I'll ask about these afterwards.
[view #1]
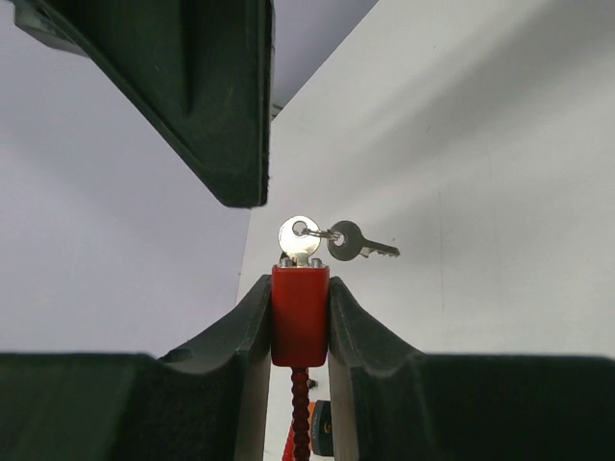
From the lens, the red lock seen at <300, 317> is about 11.2 cm away.
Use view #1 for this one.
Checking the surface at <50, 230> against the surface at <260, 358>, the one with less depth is the surface at <260, 358>.
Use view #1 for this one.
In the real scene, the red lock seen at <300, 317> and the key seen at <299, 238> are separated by 2.6 cm, point to point.
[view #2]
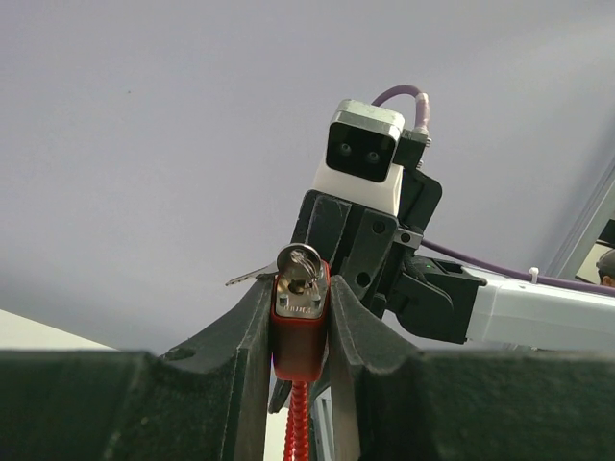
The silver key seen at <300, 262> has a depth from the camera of 11.8 cm.
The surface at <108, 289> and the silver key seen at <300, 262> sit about 61.2 cm from each other.
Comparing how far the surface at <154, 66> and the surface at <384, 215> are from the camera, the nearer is the surface at <384, 215>.
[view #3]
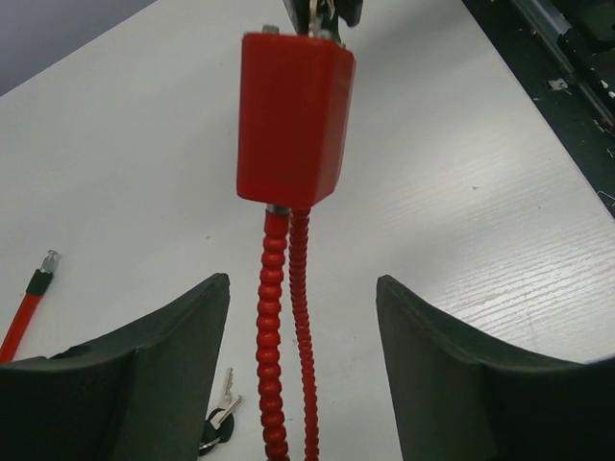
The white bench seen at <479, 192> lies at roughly 27.8 cm from the camera.
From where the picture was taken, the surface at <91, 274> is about 38.2 cm away.
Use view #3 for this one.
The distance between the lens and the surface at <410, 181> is 29.9 cm.
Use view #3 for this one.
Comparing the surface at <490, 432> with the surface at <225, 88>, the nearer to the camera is the surface at <490, 432>.
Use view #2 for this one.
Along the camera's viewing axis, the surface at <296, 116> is 57.2 cm out.
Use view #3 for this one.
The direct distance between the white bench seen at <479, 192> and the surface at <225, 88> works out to 27.8 cm.
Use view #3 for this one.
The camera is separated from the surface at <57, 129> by 47.9 cm.
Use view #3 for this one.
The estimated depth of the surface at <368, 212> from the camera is 30.2 cm.
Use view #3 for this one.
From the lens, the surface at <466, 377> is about 6.5 cm away.
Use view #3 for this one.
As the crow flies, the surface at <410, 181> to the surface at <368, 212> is 4.1 cm.
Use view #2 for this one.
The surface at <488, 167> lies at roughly 60.4 cm from the camera.
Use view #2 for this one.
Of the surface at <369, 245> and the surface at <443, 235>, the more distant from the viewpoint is the surface at <443, 235>.
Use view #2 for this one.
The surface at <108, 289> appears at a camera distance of 62.3 cm.
